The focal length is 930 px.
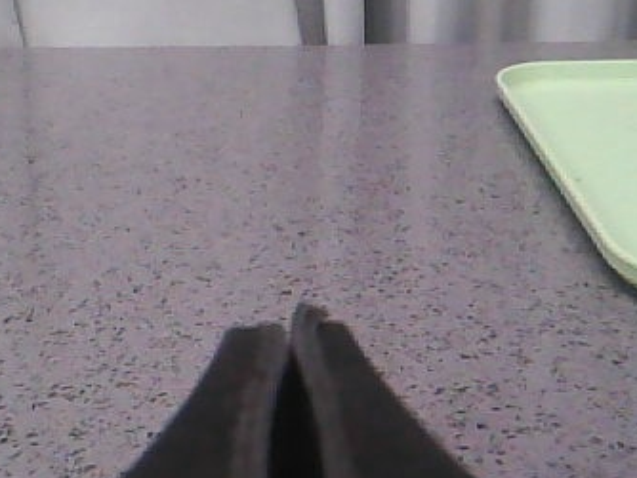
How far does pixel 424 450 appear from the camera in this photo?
0.09 meters

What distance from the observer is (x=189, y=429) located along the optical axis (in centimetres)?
9.1

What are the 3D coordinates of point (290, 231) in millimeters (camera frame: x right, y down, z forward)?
(-11, -3, 375)

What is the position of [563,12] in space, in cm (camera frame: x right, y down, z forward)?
(17.0, -15.8, 64.8)

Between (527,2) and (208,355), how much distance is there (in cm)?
45.9

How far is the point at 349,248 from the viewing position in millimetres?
361

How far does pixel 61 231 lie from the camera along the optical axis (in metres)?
0.38

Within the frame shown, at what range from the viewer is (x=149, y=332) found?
1.004ft

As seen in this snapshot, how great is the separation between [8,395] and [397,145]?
245mm

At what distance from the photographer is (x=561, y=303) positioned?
32.2 cm

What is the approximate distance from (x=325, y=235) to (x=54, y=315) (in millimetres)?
111

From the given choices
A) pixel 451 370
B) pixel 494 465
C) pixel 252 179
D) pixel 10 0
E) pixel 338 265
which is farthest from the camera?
pixel 10 0

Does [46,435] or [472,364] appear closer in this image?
[46,435]

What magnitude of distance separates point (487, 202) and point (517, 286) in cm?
7.4

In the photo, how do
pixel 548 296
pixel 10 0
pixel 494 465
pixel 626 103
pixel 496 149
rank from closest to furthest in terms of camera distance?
pixel 494 465 → pixel 548 296 → pixel 496 149 → pixel 626 103 → pixel 10 0

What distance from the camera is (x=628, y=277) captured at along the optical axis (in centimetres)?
32.4

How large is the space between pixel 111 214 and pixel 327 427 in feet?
1.03

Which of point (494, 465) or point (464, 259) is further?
point (464, 259)

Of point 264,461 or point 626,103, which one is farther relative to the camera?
point 626,103

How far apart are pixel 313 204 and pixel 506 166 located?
3.91 inches

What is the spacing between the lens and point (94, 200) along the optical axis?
1.328ft

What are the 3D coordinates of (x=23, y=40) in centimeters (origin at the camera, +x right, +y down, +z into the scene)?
(-20.8, -14.0, 64.7)

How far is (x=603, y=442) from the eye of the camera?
0.26 meters
